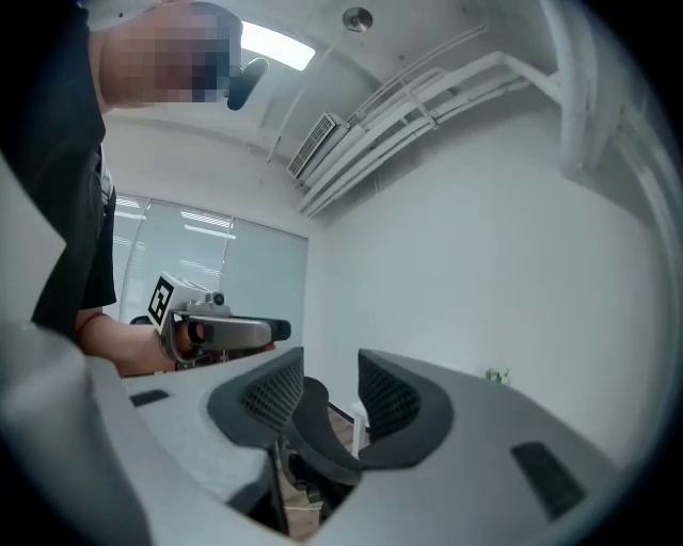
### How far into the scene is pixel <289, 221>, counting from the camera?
229 centimetres

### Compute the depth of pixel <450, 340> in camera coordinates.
102 centimetres

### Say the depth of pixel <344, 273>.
211 centimetres

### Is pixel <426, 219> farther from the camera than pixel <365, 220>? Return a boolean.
false

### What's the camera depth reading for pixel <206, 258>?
158 centimetres

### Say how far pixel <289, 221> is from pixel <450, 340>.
240 centimetres

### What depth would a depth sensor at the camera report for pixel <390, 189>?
167 centimetres

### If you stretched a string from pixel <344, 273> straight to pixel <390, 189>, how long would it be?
118 centimetres

